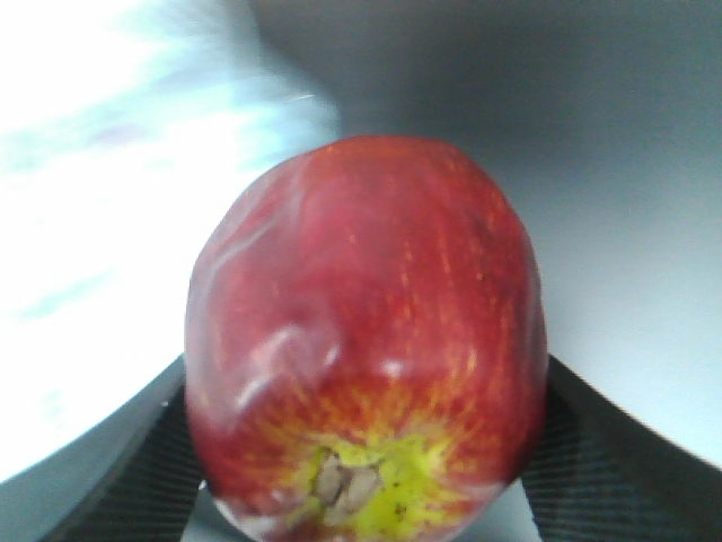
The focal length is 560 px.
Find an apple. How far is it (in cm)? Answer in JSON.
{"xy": [367, 338], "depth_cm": 8.3}
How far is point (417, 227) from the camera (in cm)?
9.2
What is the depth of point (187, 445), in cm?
10.1
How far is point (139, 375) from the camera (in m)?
0.287
